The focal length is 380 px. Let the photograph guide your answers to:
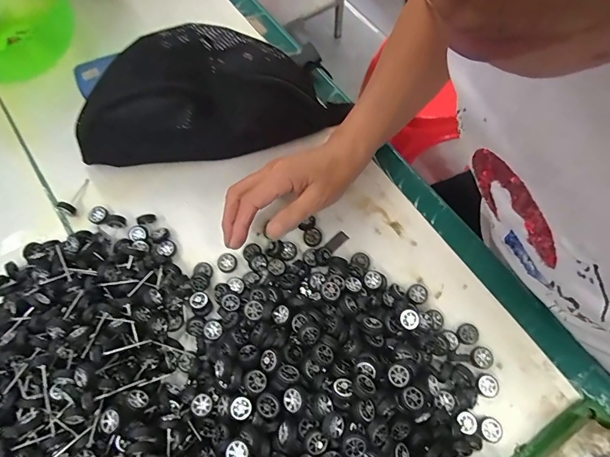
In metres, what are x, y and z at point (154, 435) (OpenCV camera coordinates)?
(-0.120, 0.166, 0.308)

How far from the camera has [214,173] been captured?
43.2 centimetres

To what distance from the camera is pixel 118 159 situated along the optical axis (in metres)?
0.41

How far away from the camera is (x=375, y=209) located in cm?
42.2

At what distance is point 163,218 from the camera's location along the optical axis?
42.2 centimetres

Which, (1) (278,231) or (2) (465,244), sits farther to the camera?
(2) (465,244)

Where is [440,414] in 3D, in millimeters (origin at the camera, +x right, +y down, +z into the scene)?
(117, 161, 333)

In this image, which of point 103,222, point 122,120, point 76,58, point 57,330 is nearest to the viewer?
point 57,330

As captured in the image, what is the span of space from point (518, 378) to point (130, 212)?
1.392ft

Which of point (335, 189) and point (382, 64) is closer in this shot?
point (335, 189)

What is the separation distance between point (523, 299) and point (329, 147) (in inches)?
9.74

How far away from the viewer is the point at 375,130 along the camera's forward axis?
0.39m

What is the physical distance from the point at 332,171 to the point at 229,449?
248 mm

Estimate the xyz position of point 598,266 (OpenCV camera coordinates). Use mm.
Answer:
(157, 21, 205)

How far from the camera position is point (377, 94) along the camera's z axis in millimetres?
395

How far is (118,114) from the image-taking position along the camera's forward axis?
1.250ft

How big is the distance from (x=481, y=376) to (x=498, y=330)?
0.05 m

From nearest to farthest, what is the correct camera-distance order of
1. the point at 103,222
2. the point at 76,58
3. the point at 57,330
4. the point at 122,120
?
1. the point at 57,330
2. the point at 122,120
3. the point at 103,222
4. the point at 76,58

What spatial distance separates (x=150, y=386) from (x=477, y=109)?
35.5cm

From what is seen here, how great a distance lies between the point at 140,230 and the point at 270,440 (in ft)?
0.81

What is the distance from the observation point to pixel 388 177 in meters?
0.44

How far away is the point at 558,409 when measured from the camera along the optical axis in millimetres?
353

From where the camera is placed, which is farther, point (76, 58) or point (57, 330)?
point (76, 58)
